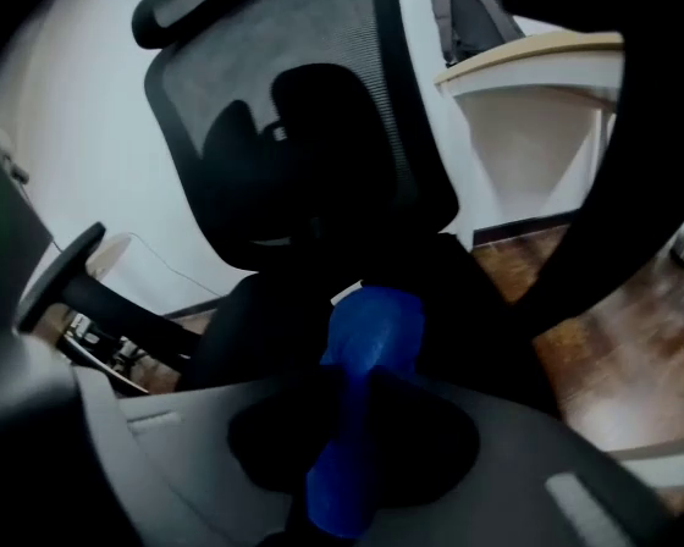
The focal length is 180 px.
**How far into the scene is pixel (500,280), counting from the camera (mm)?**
510mm

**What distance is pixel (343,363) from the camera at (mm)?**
102mm

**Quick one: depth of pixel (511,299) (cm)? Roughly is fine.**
46cm

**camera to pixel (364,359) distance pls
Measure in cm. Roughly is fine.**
10cm

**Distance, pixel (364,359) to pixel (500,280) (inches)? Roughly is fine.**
27in

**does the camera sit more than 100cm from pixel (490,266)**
no

